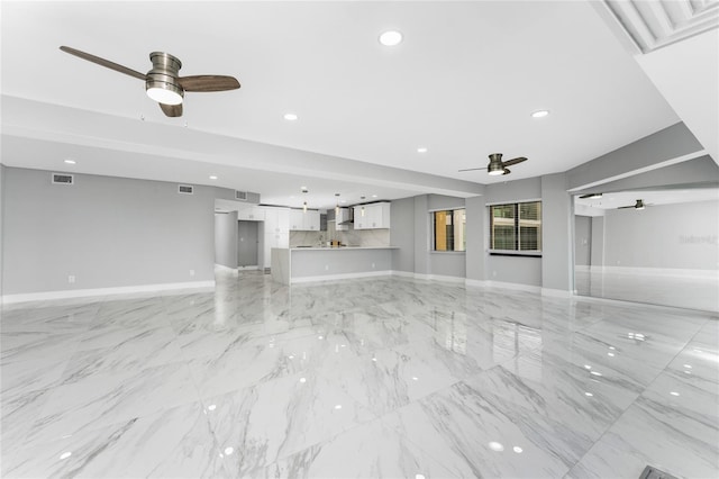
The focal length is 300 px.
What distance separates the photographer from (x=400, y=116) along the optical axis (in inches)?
137

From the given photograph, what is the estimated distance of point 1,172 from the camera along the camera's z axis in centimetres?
525

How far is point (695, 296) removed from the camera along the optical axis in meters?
6.17

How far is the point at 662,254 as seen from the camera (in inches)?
384

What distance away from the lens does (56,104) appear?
313 centimetres

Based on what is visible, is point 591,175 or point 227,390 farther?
point 591,175

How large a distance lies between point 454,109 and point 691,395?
3172mm

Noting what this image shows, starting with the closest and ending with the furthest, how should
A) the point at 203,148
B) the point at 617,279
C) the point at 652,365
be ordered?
the point at 652,365, the point at 203,148, the point at 617,279

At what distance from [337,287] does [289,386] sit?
16.5 ft

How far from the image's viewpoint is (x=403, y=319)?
4316 millimetres

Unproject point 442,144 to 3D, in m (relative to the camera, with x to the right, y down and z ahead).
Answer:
(1.24, -1.43, 4.46)

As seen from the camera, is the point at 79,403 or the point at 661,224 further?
the point at 661,224

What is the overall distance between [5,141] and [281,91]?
167 inches

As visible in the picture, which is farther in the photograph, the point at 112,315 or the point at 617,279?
the point at 617,279

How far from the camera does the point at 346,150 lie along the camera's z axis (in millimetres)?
4734

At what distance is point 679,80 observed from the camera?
1.95 meters

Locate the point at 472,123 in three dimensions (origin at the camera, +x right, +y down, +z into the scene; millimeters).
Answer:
(1381, -1422, 3633)

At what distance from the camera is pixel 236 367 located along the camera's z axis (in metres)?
2.68

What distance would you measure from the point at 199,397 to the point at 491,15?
3.28 m

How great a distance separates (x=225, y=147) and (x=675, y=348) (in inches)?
233

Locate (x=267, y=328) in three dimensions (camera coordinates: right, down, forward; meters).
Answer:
(-1.19, 1.16, 3.86)

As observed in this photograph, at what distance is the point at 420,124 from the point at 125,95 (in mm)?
3194

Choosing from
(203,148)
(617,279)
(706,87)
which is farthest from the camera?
(617,279)
